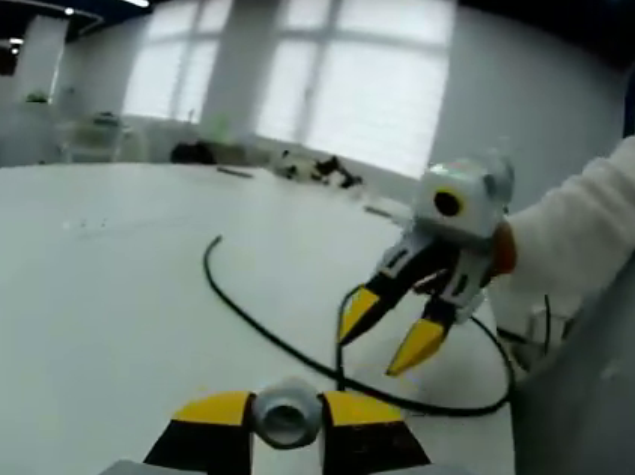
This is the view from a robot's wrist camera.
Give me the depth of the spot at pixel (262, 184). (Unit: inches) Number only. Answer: 48
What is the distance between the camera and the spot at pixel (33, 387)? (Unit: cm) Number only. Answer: 13
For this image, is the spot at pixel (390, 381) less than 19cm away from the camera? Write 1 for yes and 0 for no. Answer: 0
